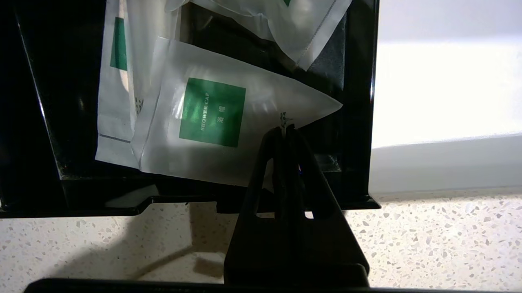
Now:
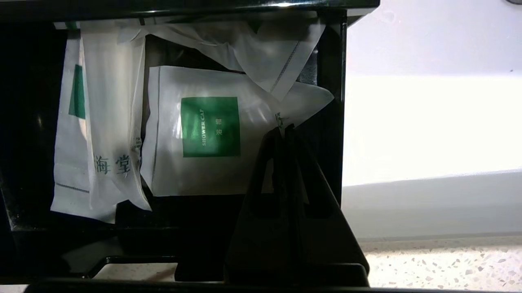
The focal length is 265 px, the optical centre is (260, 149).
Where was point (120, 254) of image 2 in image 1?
[162, 195]
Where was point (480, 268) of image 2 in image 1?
[498, 215]
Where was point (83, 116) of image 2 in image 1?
[124, 67]
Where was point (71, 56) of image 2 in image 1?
[111, 8]
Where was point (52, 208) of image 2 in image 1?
[96, 158]
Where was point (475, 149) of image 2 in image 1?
[494, 111]
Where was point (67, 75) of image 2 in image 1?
[109, 28]
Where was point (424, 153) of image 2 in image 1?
[441, 116]
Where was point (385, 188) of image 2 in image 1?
[403, 150]
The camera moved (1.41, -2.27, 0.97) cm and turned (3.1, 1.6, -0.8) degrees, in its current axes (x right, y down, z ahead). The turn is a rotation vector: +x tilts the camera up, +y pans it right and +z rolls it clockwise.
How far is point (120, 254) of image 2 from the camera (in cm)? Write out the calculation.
In image 1: (162, 195)
Lens distortion: small
Without the rotation = (162, 195) rotated by (-3.1, -1.6, 0.8) degrees = (152, 209)
Shift in y = 209 - 254 = -45 px
Pixels from centre = 209 - 149 = 60 px
Depth = (focal length · move down - pixels from centre · move ahead) / shift = (265 · (-2.27) - 60 · 0.97) / (-45) = (-601.55 - 58.2) / (-45) = -659.75 / (-45) = 14.7 cm
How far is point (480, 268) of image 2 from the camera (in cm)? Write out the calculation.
In image 1: (498, 215)
Lens distortion: small
Without the rotation = (498, 215) rotated by (-3.1, -1.6, 0.8) degrees = (487, 232)
Shift in y = 232 - 268 = -36 px
Pixels from centre = 232 - 149 = 83 px
Depth = (focal length · move down - pixels from centre · move ahead) / shift = (265 · (-2.27) - 83 · 0.97) / (-36) = (-601.55 - 80.51) / (-36) = -682.06 / (-36) = 18.9 cm
